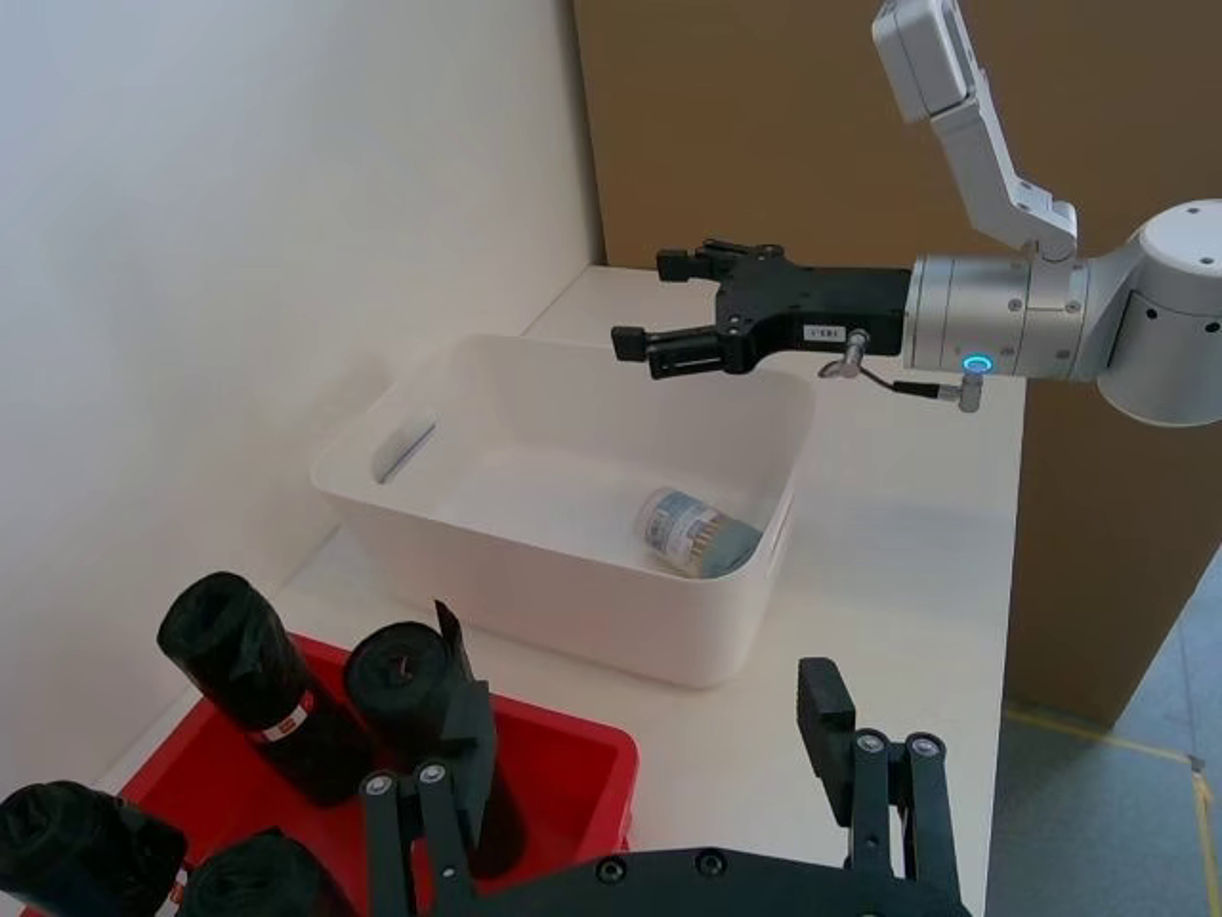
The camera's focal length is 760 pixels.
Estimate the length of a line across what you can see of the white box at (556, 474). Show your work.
Physical size ~ 21.8 cm
Edges: (522, 638), (583, 347)
Size in the image = sqrt((583 - 522)**2 + (638 - 347)**2) = 297 px
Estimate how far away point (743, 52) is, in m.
0.740
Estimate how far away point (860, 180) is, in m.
0.761
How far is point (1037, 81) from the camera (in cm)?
64.8
